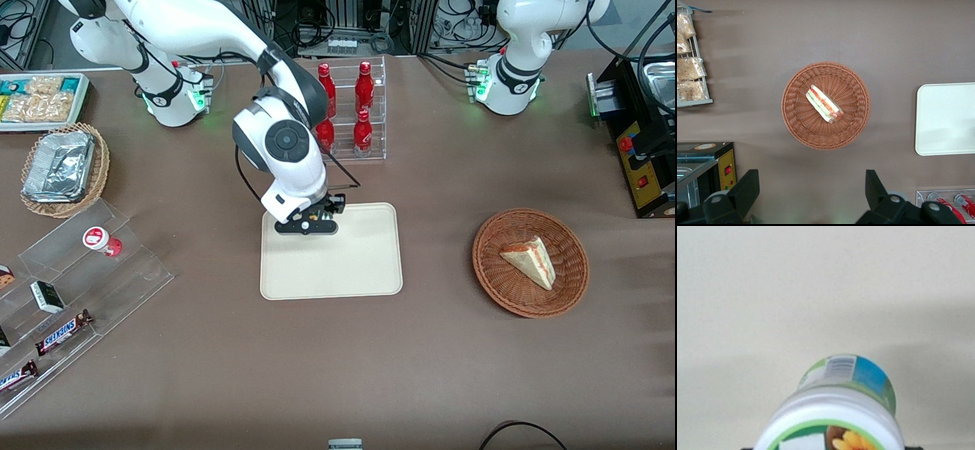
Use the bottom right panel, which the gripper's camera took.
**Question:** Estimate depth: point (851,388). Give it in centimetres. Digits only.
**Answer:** 15.5

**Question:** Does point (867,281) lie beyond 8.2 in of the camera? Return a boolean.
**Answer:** True

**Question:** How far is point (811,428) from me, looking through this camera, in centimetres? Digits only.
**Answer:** 13.9

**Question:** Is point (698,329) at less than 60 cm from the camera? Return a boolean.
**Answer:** True

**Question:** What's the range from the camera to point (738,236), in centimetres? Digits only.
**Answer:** 31.6

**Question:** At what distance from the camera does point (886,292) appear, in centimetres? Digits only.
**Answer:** 31.2

